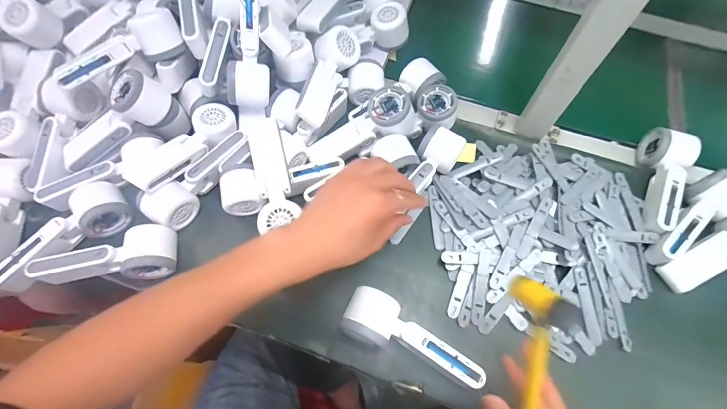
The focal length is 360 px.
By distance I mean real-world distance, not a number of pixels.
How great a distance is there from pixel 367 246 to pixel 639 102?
743mm

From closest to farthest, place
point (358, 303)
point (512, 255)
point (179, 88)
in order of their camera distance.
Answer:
point (358, 303), point (512, 255), point (179, 88)

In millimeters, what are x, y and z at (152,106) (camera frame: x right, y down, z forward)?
(-293, -136, 501)

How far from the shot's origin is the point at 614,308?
0.46m

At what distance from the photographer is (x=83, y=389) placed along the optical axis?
0.28m

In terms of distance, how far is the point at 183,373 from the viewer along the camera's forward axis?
23.93 inches

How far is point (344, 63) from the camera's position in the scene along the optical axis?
0.54 m

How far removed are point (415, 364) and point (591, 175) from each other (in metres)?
0.37

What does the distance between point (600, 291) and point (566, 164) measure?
187 mm

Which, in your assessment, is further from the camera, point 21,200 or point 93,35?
point 93,35

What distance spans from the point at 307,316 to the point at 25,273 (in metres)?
0.34

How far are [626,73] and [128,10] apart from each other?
0.93 m

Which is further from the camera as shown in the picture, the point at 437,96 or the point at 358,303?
the point at 437,96

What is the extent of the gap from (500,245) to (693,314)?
10.10 inches

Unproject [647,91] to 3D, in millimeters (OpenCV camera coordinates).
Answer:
(583, -233, 739)

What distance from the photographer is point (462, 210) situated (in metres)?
0.50

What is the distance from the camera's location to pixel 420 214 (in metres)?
0.51

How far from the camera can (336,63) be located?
532mm

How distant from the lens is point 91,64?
17.60 inches

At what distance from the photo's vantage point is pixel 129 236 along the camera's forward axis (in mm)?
442

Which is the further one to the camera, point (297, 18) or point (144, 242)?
point (297, 18)

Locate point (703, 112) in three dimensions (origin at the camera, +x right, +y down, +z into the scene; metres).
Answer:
(1.143, -0.308, 1.208)

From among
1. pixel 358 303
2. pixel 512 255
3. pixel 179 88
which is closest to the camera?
pixel 358 303
